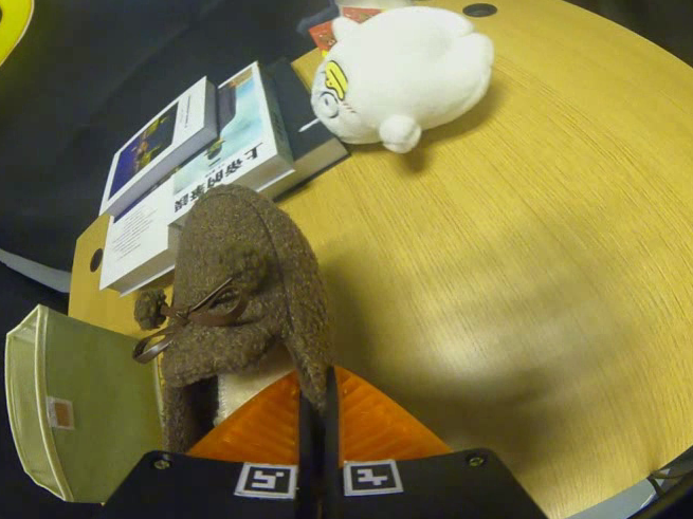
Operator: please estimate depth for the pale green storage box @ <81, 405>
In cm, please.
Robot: 24.1
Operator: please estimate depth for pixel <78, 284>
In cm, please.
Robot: 57.6
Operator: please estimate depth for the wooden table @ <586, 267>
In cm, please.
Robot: 21.2
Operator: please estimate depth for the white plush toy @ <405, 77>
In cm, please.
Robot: 25.0
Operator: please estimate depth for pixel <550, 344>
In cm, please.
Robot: 20.8
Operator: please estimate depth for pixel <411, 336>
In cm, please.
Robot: 25.8
